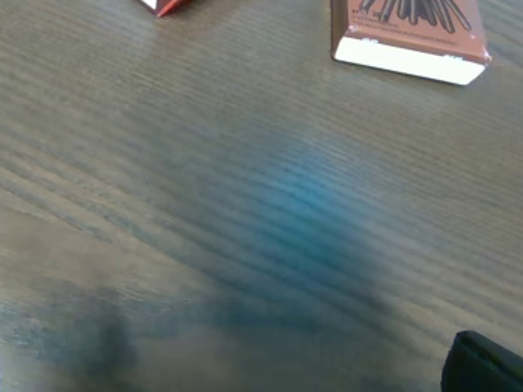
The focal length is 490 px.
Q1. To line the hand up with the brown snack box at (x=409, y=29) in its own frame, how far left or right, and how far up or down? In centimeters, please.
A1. Right: 9.5 centimetres; up: 3.5 centimetres

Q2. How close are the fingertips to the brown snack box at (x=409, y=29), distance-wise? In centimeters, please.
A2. Approx. 20.4 centimetres

